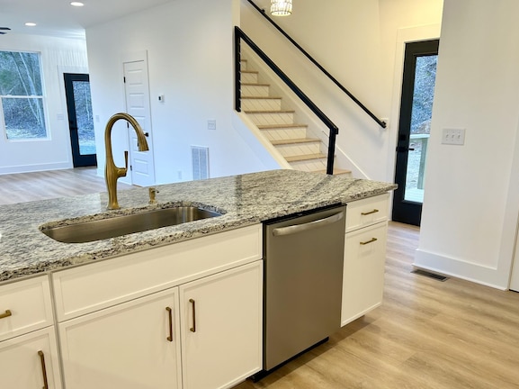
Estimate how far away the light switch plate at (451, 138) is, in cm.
332.4
